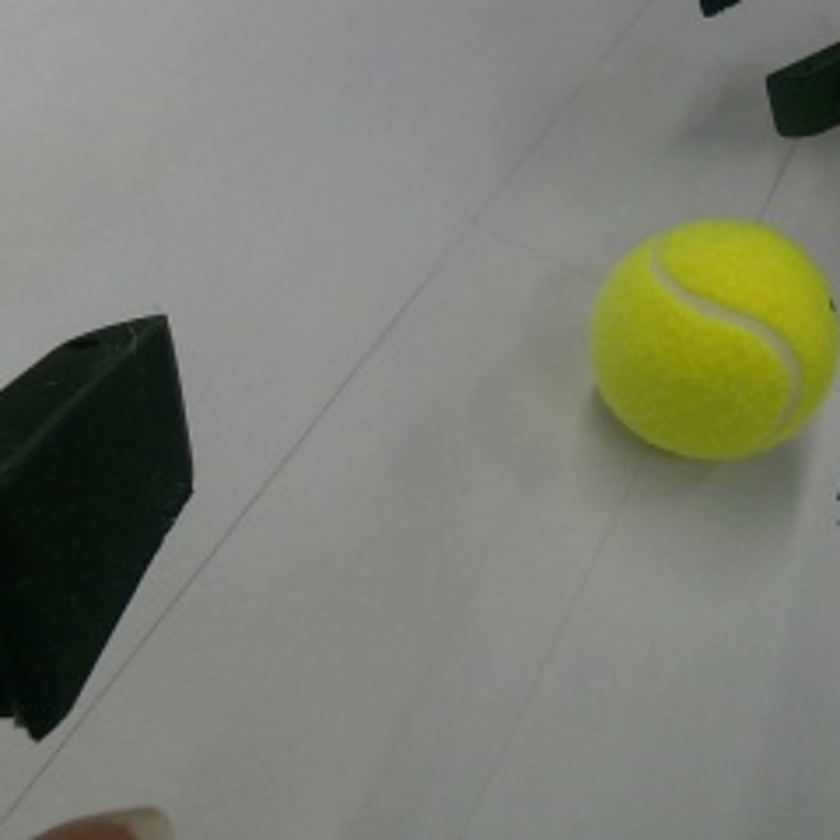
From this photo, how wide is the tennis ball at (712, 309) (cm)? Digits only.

6.2

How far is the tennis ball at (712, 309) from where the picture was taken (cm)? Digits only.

18.5

